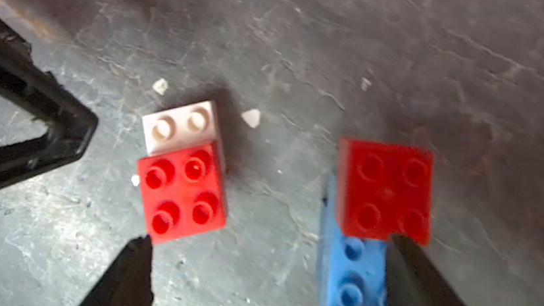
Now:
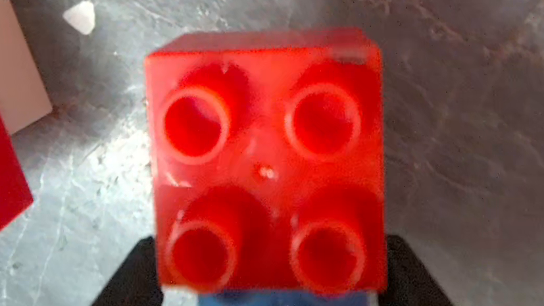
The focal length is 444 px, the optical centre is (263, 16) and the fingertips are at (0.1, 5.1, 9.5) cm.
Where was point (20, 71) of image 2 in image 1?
[219, 142]
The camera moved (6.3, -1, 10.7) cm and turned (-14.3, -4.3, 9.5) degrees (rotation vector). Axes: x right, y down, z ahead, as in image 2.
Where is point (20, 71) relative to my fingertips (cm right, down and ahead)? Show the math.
Match in image 1: (219, 142)
Lens distortion: small
Without the rotation = (219, 142) rotated by (14.3, 4.3, -9.5) degrees = (265, 31)
Parallax in x = 265 − 20 = 245 px
Pixels from centre = 265 − 263 = 2 px
Depth = (focal length × move right − pixels from centre × move ahead) ÷ parallax = (444 × 6.3 − 2 × 10.7) ÷ 245 = (2797.2 − 21.4) ÷ 245 = 2775.8 ÷ 245 = 11.3 cm
Right of the camera = (x − centre x) × depth ÷ focal length = (20 − 263) × 11.3 ÷ 444 = -6.2 cm
Down from the camera = (y − centre y) × depth ÷ focal length = (71 − 16) × 11.3 ÷ 444 = 1.4 cm
Offset = (right, down, depth) − fingertips = (-6.2, 1.4, 11.3) − (0.1, 5.1, 9.5) = (-6.3, -3.7, 1.8) cm
Between the fingers? no
